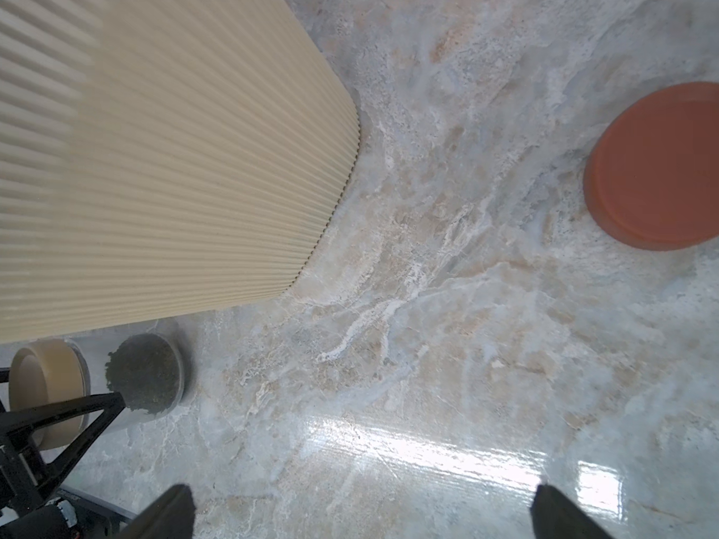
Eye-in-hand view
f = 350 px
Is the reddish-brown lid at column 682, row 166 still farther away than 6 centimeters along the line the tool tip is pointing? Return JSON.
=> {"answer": true}
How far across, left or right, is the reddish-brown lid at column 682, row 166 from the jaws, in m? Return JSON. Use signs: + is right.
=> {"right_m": 0.171}
